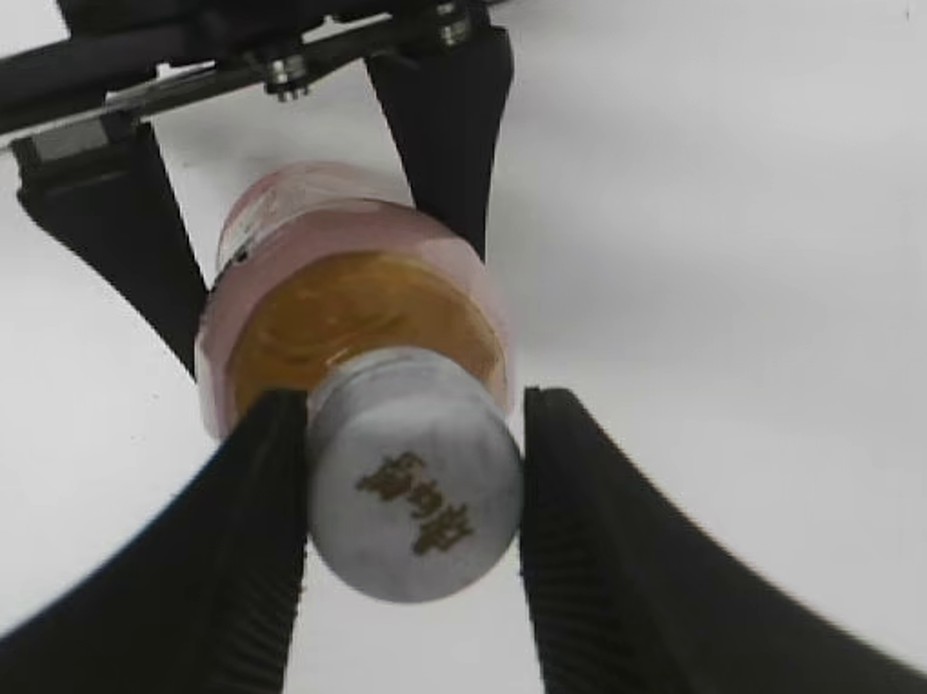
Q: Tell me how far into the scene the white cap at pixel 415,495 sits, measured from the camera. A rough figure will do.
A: ~11 cm
